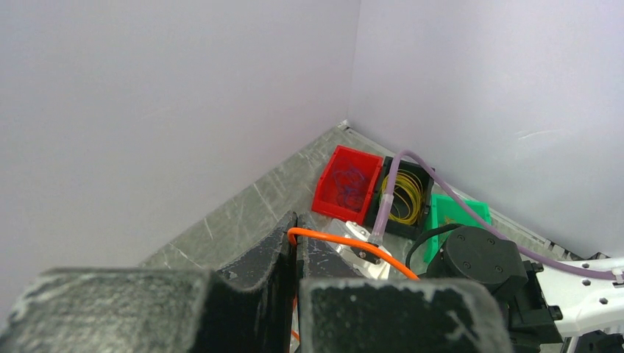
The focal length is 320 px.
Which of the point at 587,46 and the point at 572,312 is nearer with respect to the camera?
the point at 572,312

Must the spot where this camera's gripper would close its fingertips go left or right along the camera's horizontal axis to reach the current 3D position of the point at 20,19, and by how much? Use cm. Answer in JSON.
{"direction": "left", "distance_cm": 32.1}

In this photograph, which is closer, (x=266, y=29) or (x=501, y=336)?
(x=501, y=336)

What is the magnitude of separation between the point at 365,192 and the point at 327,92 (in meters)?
0.29

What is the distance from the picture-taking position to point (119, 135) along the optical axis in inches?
19.74

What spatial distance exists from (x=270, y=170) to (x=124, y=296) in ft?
2.69

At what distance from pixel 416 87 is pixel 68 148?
0.72 meters

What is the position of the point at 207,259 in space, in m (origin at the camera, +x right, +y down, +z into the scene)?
(-0.221, 0.172, 0.674)

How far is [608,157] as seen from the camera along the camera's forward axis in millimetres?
590

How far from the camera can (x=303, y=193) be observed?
801 millimetres

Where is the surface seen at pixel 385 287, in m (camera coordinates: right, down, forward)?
(0.008, 0.011, 0.033)

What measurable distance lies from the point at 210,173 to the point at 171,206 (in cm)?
10.4

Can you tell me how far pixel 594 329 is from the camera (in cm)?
29.3

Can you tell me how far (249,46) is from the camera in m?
0.60

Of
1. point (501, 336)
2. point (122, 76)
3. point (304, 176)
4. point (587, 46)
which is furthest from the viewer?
point (304, 176)

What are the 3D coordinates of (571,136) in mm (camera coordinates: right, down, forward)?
(507, -82, 612)

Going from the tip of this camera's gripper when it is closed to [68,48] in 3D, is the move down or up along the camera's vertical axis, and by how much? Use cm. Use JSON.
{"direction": "up", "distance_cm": 18.3}

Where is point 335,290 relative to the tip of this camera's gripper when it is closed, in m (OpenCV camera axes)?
(0.009, -0.006, -0.117)

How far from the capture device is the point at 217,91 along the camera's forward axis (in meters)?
0.60

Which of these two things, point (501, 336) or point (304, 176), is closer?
point (501, 336)

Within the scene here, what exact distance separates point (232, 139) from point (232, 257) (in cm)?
25.3

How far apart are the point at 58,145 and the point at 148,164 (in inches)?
5.52

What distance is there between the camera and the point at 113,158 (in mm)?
514

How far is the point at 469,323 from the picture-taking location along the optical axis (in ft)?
0.10

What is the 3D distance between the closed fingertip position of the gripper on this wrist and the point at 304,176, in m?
0.69

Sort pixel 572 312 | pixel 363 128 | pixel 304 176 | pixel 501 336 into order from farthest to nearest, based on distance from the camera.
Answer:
pixel 363 128 > pixel 304 176 > pixel 572 312 > pixel 501 336

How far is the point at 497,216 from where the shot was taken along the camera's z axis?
0.78 metres
